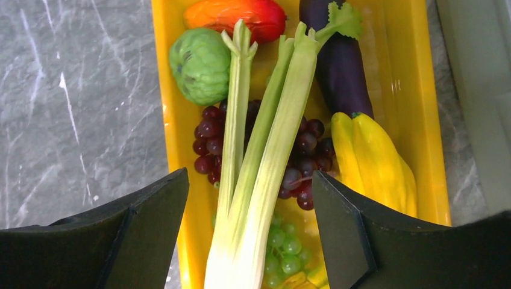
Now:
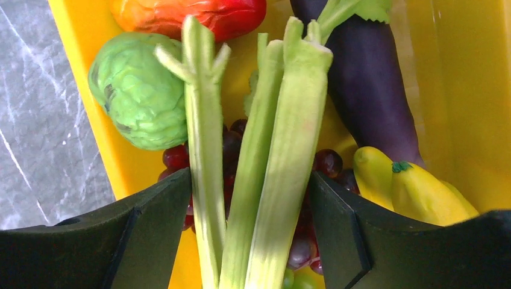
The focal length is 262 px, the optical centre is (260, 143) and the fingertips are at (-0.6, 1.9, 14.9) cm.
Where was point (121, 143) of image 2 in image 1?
[177, 98]
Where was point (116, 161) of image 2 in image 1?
[172, 108]
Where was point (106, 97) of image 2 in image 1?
[183, 60]
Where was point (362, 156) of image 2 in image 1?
[336, 116]
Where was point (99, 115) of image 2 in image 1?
[167, 76]
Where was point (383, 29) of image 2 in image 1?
[354, 45]
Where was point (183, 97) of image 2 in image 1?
[230, 66]
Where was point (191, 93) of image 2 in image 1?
[237, 61]
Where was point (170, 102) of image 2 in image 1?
[222, 67]
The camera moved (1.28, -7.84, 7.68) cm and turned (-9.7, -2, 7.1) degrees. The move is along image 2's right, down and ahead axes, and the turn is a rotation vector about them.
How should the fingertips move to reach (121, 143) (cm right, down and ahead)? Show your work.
In image 1: (177, 98)
Lens distortion: small
Corrected for the turn = (177, 98) rotated by (9.7, 2, -7.1) degrees = (176, 62)
Shift in y = 62 - 143 = -81 px
Pixels from centre = 62 - 143 = -81 px
Depth = (focal length * move down - pixels from centre * move ahead) / shift = (262 * (-7.84) - (-81) * 7.68) / (-81) = (-2054.08 - (-622.08)) / (-81) = -1432 / (-81) = 17.7 cm
Right of the camera = (x - centre x) * depth / focal length = (121 - 260) * 17.7 / 262 = -9.4 cm
Down from the camera = (y - centre y) * depth / focal length = (143 - 143) * 17.7 / 262 = 0.0 cm
Offset = (right, down, depth) - fingertips = (-9.4, 0.0, 17.7) - (-0.6, 1.9, 14.9) = (-8.8, -1.9, 2.8) cm
Between the fingers? no
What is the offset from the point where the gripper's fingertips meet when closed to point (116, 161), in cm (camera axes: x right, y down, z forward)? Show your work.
In image 1: (172, 108)
Lens distortion: small
Corrected for the turn = (172, 108) rotated by (9.7, 2, -7.1) degrees = (173, 73)
Shift in y = 73 - 161 = -88 px
Pixels from centre = 73 - 143 = -70 px
Depth = (focal length * move down - pixels from centre * move ahead) / shift = (262 * (-7.84) - (-70) * 7.68) / (-88) = (-2054.08 - (-537.6)) / (-88) = -1516.48 / (-88) = 17.2 cm
Right of the camera = (x - centre x) * depth / focal length = (116 - 260) * 17.2 / 262 = -9.5 cm
Down from the camera = (y - centre y) * depth / focal length = (161 - 143) * 17.2 / 262 = 1.2 cm
Offset = (right, down, depth) - fingertips = (-9.5, 1.2, 17.2) - (-0.6, 1.9, 14.9) = (-8.9, -0.7, 2.3) cm
Between the fingers? no
